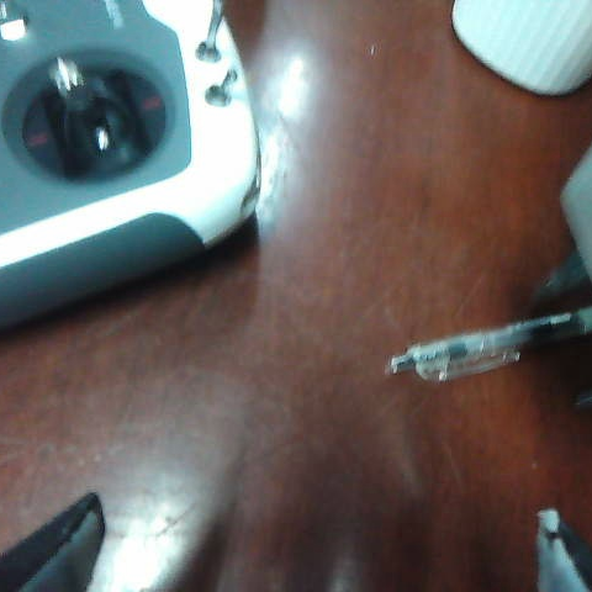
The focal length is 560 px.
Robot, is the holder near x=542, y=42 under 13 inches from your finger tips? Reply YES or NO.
YES
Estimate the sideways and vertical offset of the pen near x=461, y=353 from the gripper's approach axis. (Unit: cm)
right 4.6; down 5.6
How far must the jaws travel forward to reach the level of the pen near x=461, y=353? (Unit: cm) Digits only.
13.2
